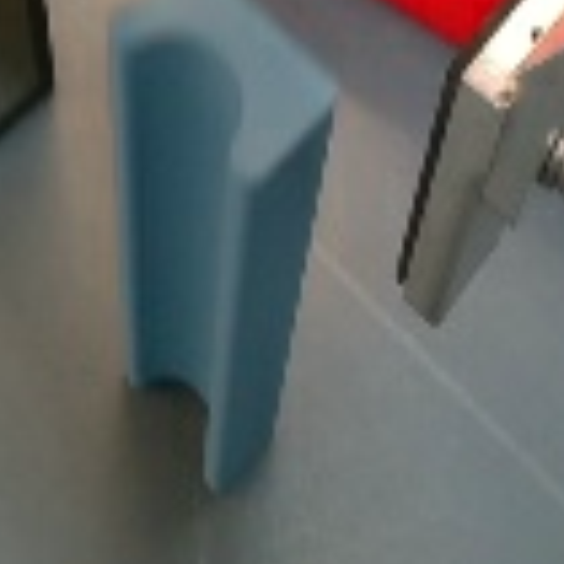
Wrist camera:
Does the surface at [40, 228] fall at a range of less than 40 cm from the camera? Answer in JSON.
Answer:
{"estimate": true}
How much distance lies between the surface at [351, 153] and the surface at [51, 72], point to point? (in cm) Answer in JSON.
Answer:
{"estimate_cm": 9.9}
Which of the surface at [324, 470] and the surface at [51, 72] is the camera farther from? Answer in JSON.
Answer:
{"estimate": "surface at [51, 72]"}
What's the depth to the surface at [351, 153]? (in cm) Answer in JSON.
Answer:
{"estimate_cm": 27.1}
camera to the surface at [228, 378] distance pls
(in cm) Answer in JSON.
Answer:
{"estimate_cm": 17.9}
